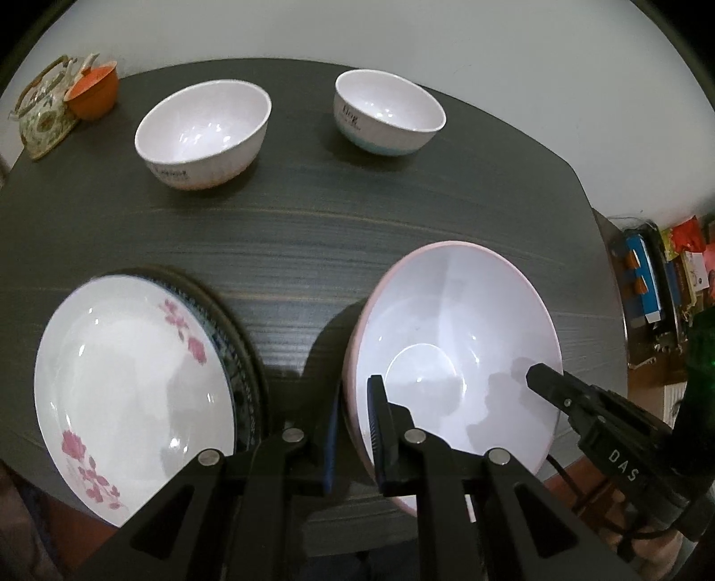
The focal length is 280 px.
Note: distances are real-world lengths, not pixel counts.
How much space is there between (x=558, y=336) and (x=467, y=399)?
180 millimetres

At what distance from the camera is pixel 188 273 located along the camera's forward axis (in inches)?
6.95

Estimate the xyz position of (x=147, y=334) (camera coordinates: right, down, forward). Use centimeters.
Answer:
(-13.8, 1.8, 14.6)

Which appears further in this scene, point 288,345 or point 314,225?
point 314,225

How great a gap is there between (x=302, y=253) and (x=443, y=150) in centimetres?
22.5

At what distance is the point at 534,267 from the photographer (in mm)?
278

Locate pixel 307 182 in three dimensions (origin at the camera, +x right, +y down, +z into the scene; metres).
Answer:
(-0.041, -0.110, 0.222)

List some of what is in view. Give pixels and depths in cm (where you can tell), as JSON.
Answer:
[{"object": "blue-based bowl", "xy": [386, 114], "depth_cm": 25.0}, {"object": "pink-based bowl", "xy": [203, 133], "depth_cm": 18.8}, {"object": "teapot", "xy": [43, 111]}, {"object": "empty flowered plate", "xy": [130, 393], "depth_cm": 13.5}, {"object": "darker patterned plate", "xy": [243, 357], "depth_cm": 15.5}, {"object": "orange cup", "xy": [93, 91]}]

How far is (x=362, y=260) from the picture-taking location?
0.216 m

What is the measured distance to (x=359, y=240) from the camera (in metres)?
0.220

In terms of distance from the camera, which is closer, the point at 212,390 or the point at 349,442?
the point at 212,390

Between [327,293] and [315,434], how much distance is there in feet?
0.431

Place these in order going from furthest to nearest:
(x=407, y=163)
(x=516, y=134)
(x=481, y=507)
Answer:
(x=516, y=134) > (x=407, y=163) > (x=481, y=507)

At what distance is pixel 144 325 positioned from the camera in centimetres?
14.5

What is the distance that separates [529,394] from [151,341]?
0.265 meters

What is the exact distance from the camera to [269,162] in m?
0.218

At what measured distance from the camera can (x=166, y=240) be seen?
17.7 centimetres

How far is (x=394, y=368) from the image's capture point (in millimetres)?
185
